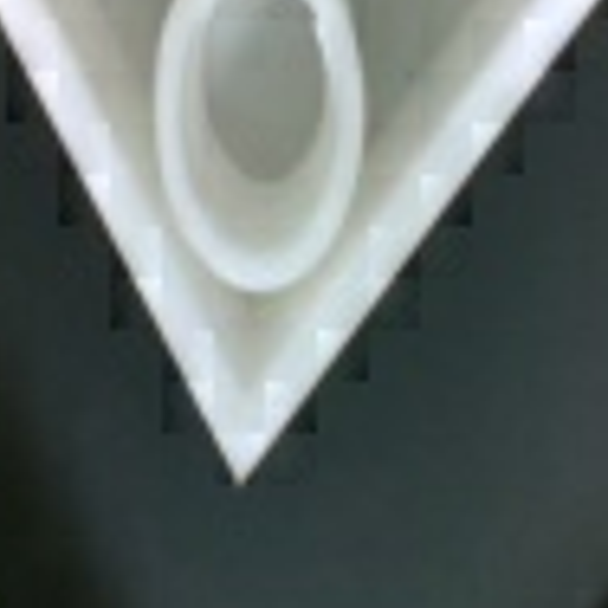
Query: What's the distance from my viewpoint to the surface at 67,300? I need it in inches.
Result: About 7.6 inches.
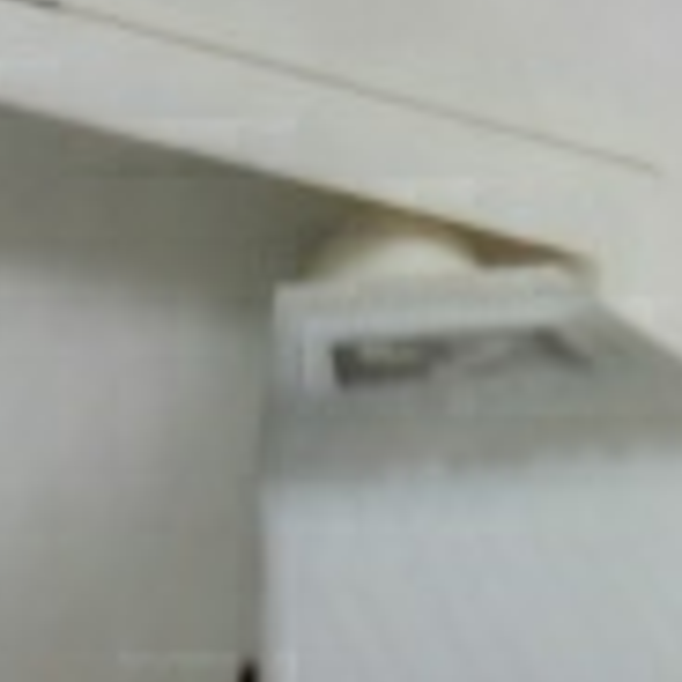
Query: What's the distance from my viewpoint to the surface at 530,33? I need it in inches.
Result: About 5.0 inches.
